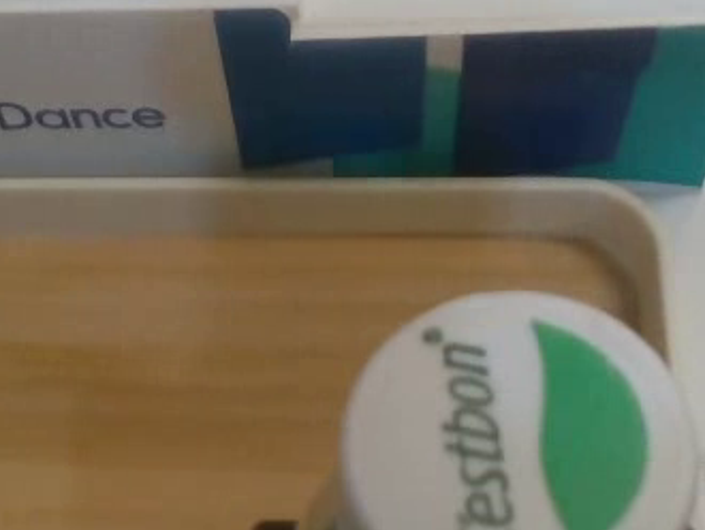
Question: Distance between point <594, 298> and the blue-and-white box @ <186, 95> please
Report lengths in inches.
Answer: 4.5

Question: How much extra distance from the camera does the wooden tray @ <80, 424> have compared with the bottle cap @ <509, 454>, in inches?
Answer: 7.6

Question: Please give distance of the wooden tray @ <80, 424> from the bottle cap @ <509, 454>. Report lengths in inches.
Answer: 8.4

